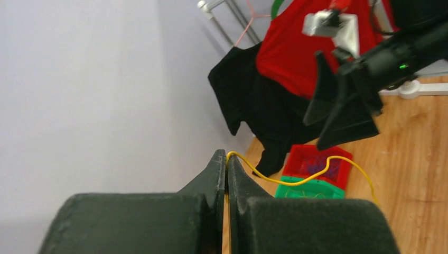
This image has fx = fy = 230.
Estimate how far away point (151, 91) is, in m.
0.748
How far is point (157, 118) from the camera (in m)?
0.761
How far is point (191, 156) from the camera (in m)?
0.850
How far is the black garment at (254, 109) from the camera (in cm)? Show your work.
Real size ≈ 24.4 cm
Endpoints: (230, 130), (282, 87)
Apparent size = √((282 − 230)² + (130 − 87)²) = 67 px
Depth = focal length × real size ÷ apparent size = 230 × 24.4 ÷ 67 = 83.8 cm
